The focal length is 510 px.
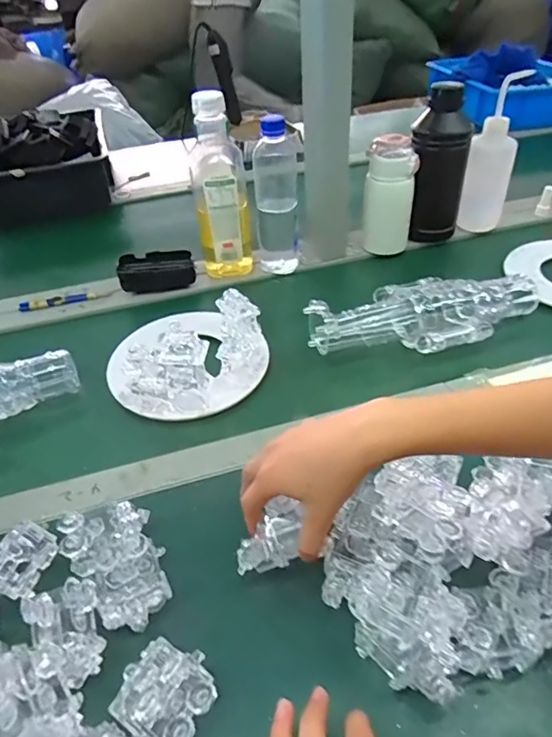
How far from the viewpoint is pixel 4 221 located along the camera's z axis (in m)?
0.964

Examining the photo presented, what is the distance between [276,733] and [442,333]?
455 mm

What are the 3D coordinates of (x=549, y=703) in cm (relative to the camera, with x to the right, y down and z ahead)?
(18.6, 22.8, 34.8)

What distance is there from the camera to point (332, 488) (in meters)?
0.343

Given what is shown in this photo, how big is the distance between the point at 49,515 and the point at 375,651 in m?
0.308

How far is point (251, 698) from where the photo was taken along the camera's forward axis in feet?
1.222

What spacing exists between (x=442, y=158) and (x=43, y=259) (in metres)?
0.760

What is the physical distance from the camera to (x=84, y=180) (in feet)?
3.143

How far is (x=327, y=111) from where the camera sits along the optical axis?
0.672 metres

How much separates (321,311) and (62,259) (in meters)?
0.662

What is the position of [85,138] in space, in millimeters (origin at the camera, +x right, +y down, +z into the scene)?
(-373, -452, 1005)

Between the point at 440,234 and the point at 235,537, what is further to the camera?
the point at 440,234

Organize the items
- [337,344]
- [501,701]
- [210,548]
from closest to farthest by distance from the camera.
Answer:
[501,701] → [210,548] → [337,344]

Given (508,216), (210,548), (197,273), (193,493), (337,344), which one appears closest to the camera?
(210,548)

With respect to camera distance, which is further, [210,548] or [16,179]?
[16,179]

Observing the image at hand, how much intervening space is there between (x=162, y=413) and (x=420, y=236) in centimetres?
51.6

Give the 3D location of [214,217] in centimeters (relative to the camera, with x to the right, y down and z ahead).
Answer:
(-8.6, -21.1, 71.4)

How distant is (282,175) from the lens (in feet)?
2.377

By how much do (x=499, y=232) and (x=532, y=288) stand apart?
0.228 m

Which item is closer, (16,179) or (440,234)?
(440,234)

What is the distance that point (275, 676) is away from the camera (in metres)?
0.381

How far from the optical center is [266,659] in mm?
388

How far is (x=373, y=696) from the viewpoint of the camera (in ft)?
1.181
